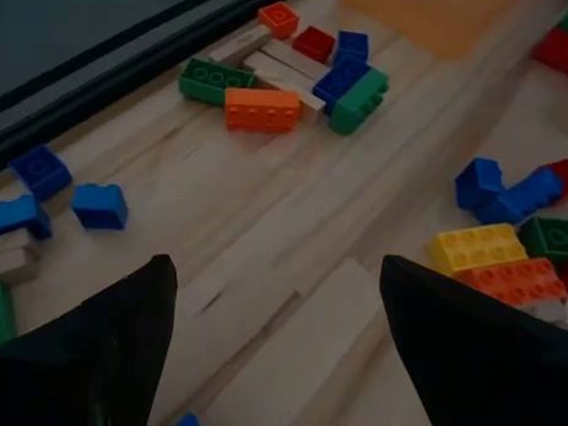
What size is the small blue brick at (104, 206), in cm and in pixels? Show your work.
Real size ≈ 3.8 cm
Edge pixels: (71, 206), (126, 206)
Apparent size = 126 - 71 = 55 px
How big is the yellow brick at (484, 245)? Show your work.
Real size ≈ 6.7 cm
Edge pixels: (431, 257), (516, 238)
Apparent size = √((516 - 431)² + (257 - 238)²) = 87 px
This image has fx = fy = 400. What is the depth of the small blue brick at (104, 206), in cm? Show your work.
Depth = focal length · real size / apparent size = 400 · 3.8 / 55 = 27.6 cm
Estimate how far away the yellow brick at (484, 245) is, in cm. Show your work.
Depth = focal length · real size / apparent size = 400 · 6.7 / 87 = 30.8 cm
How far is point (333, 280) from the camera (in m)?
0.30
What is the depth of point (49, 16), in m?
1.74
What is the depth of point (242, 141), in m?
0.36
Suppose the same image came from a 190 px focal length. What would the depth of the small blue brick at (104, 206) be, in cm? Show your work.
Depth = focal length · real size / apparent size = 190 · 3.8 / 55 = 13.1 cm
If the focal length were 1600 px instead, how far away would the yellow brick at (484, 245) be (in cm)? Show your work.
Depth = focal length · real size / apparent size = 1600 · 6.7 / 87 = 123.2 cm
